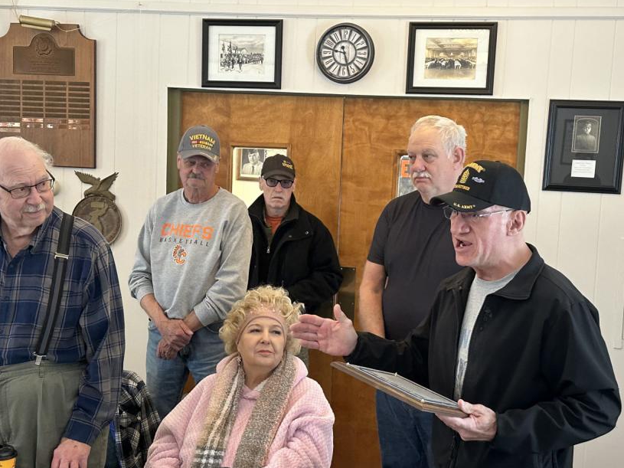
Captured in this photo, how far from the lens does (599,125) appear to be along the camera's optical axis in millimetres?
3250

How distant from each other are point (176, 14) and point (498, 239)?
95.2 inches

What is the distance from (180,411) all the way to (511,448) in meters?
1.13

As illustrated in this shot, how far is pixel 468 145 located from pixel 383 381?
6.79 ft

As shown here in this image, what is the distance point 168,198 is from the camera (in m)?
2.99

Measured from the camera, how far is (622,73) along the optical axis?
3235 millimetres

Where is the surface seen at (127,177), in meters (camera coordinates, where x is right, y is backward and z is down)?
(-0.91, -3.57, -0.28)

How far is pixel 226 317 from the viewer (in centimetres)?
265

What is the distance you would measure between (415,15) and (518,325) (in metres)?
2.13

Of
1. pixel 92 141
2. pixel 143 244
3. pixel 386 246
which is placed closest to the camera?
pixel 386 246

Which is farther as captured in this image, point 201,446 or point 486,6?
point 486,6

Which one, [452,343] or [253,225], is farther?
[253,225]

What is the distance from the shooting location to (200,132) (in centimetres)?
289

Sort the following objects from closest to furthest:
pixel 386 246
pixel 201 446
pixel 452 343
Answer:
pixel 452 343, pixel 201 446, pixel 386 246

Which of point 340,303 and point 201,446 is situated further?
point 340,303

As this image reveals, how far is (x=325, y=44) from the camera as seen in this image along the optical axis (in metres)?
3.39

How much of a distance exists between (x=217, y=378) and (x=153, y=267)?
81 cm

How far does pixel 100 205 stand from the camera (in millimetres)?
3584

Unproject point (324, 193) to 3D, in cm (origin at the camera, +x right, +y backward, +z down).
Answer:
(6, -350, -20)

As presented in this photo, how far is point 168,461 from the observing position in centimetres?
212

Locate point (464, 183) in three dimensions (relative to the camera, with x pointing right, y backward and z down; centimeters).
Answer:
(34, -162, -11)

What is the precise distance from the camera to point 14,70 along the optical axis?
11.7ft

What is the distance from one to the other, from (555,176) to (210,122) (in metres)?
1.64
